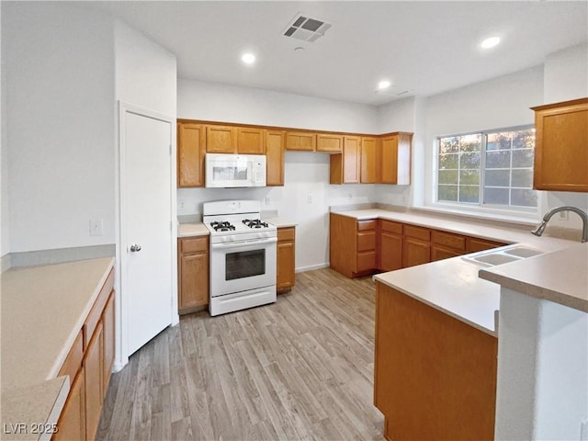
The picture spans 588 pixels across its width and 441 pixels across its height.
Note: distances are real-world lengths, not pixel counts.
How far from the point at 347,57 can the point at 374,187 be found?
276cm

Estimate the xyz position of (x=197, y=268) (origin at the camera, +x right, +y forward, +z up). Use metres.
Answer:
(-1.08, 3.31, -0.54)

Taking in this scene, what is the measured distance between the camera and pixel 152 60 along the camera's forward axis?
8.78 ft

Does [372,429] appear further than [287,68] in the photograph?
No

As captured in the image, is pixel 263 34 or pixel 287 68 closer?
pixel 263 34

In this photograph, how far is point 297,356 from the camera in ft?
8.52

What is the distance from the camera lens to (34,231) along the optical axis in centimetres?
205

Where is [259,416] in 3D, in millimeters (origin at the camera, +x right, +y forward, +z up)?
(-228, 1950, -1299)

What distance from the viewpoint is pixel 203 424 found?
6.17 feet

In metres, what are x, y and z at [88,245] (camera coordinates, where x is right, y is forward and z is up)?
(-1.55, 2.22, -0.19)

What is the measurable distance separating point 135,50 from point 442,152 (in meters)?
4.31

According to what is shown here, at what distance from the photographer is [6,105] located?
1.93m

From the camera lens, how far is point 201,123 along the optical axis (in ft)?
11.9

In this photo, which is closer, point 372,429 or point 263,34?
point 372,429

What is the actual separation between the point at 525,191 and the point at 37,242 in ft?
16.2

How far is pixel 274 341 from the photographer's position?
2.85 metres

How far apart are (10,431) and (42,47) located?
2.38m

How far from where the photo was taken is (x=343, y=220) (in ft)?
15.6

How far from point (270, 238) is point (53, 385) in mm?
2793

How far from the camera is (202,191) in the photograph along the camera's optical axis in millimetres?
3926

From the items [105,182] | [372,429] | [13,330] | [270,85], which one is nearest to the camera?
[13,330]

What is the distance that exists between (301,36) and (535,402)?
289cm

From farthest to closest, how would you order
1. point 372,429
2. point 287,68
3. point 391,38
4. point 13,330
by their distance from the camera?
point 287,68, point 391,38, point 372,429, point 13,330
